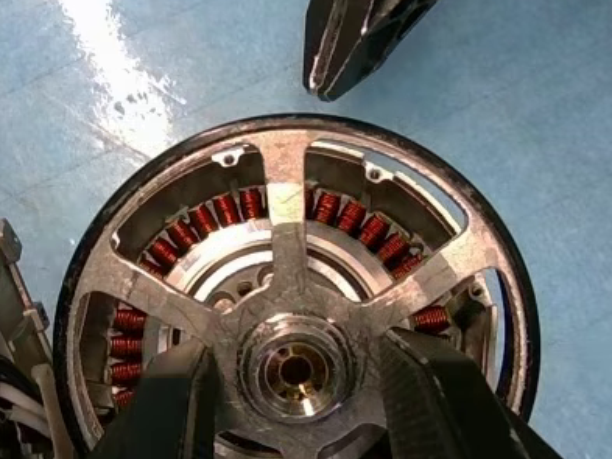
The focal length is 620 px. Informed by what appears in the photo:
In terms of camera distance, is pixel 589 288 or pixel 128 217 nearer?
pixel 128 217

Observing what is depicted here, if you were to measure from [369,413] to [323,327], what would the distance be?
0.015 m

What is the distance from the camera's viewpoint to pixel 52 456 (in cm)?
10.9

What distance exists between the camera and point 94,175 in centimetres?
17.2

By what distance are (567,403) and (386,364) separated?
0.292 ft

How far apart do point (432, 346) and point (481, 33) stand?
0.418 ft

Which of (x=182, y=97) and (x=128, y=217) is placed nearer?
(x=128, y=217)

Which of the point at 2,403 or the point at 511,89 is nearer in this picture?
the point at 2,403

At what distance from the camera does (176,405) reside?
0.073 m

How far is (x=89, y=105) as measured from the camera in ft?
0.584

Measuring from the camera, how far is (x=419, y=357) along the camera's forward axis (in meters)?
0.084

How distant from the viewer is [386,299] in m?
0.098

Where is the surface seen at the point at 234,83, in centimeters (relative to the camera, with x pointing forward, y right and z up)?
(18.1, -2.1, 4.2)

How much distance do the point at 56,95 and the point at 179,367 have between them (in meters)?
0.128

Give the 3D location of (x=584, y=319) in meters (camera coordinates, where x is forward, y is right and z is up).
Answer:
(0.165, 0.071, -0.024)

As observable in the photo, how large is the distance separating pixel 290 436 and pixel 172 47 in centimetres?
13.0

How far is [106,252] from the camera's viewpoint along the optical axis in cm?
9.7

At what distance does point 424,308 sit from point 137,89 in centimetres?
11.6

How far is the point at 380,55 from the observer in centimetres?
15.9

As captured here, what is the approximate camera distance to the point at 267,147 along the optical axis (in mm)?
101

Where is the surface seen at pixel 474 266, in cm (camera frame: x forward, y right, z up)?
(9.9, 2.6, -0.6)
